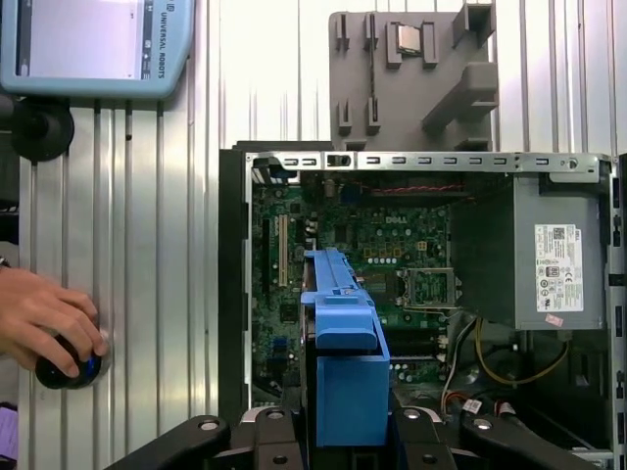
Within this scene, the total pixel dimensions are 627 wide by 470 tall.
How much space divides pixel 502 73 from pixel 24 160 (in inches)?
25.02

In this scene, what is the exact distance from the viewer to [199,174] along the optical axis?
499 millimetres

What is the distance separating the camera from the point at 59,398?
1.589 ft

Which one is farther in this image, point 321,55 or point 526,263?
point 321,55

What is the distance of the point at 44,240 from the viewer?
492 millimetres

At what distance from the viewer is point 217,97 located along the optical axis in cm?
50.3

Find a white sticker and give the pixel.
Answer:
(549, 255)

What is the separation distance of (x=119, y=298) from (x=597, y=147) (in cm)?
65.8

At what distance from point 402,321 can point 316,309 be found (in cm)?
38.3

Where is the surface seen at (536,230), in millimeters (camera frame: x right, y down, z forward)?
(201, -8, 344)

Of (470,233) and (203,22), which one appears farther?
(203,22)

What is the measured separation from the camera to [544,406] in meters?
0.432

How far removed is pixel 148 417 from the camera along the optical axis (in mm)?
488

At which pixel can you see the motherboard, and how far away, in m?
(392, 255), 0.480 m

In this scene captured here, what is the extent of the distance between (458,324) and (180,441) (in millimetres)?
453

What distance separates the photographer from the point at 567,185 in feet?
1.111

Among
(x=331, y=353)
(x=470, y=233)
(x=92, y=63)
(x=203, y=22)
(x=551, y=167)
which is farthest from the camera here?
(x=203, y=22)

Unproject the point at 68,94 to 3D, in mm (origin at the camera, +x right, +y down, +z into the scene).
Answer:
(-300, -179, 474)

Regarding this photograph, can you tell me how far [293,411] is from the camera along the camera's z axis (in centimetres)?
12.0
